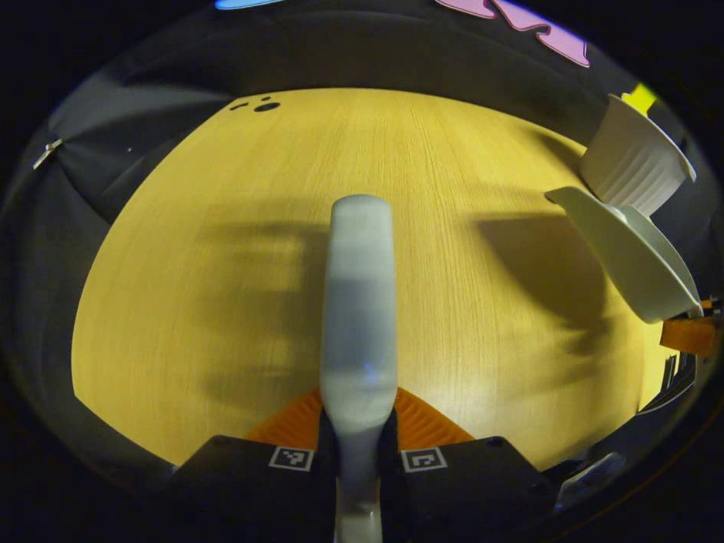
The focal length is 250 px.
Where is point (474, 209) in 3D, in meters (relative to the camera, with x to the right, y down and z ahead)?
(0.105, -0.066, 0.208)

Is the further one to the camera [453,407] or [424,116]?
[424,116]

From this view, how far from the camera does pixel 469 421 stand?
12.7 cm

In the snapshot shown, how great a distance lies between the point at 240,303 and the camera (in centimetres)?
16.1

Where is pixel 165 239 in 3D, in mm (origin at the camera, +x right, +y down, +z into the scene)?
(-190, -36, 182)

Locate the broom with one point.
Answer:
[358, 303]

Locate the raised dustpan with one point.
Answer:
(633, 256)

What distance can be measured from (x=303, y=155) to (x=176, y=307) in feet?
0.68

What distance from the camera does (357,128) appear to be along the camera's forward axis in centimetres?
26.1

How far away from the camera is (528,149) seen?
0.28 m

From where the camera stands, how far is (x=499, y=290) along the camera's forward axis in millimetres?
173

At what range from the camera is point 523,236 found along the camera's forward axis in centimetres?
19.9

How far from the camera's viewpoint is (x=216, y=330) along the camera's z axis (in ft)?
0.49

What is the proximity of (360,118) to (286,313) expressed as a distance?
0.975 feet

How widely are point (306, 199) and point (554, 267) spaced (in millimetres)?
245

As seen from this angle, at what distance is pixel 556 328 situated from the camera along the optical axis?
0.521 feet

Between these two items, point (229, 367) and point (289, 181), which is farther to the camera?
point (289, 181)

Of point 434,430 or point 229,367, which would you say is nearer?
point 434,430

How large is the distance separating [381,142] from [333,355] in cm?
25.6
